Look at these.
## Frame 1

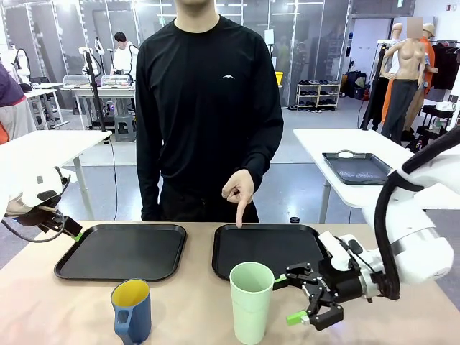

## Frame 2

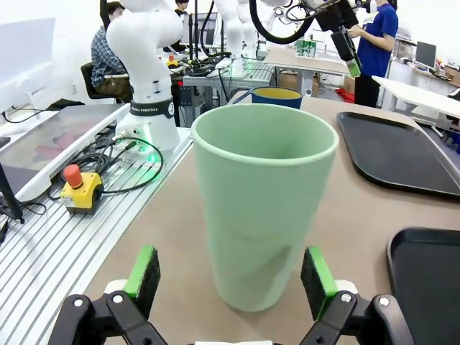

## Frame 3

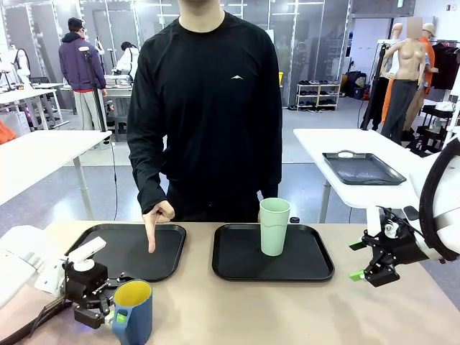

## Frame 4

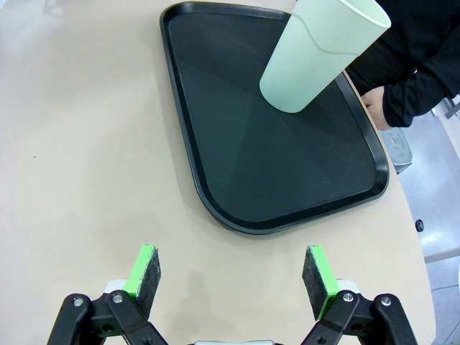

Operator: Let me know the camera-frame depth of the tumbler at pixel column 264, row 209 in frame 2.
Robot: 134 mm
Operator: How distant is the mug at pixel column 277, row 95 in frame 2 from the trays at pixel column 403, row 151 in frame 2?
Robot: 334 mm
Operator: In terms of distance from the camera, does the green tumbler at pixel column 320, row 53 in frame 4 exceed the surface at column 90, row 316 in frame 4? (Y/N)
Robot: Y
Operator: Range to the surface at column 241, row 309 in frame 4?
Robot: 214 mm
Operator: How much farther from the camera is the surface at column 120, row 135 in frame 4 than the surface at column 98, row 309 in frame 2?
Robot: 160 mm
